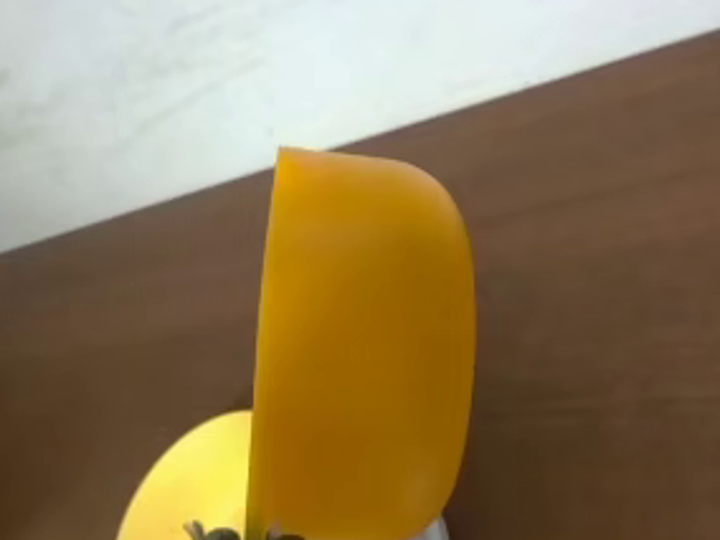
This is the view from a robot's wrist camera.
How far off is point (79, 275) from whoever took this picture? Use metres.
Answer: It's about 0.729 m away.
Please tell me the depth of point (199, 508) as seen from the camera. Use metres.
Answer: 0.412 m or so.
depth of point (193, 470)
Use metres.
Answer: Maybe 0.408 m.
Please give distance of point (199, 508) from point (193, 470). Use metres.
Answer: Around 0.021 m.
